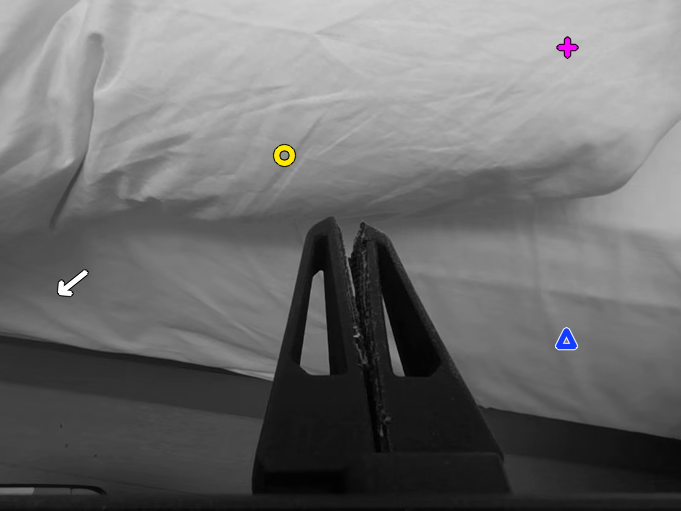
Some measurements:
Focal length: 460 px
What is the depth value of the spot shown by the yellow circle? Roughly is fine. Approximately 24 cm
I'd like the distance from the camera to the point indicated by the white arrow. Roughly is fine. Approximately 41 cm
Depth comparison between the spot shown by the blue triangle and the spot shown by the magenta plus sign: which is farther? The spot shown by the blue triangle
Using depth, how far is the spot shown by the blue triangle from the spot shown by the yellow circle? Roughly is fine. Approximately 26 cm
